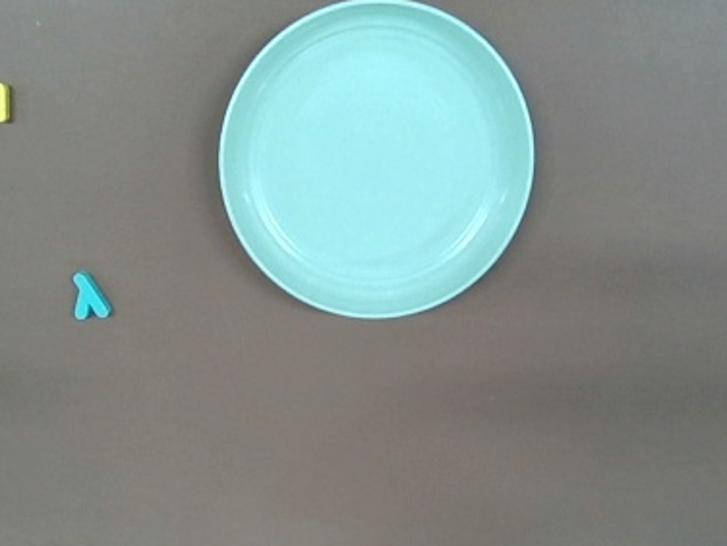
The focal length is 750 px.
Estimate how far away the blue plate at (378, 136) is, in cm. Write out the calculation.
Real size ~ 19.7 cm
Edge pixels: (221, 157), (532, 157)
Size in the image = 532 - 221 = 311 px
Depth = focal length * real size / size in the image = 750 * 19.7 / 311 = 47.5 cm
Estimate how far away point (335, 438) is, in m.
0.560
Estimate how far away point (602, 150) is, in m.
0.496
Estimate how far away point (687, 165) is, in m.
0.500
